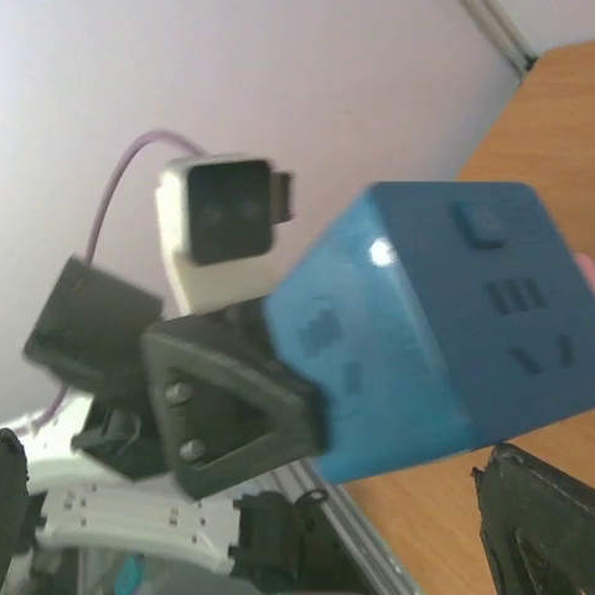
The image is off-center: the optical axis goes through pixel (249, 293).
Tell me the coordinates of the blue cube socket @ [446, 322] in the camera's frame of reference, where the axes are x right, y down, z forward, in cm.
[3.8, 0.6, 9.3]
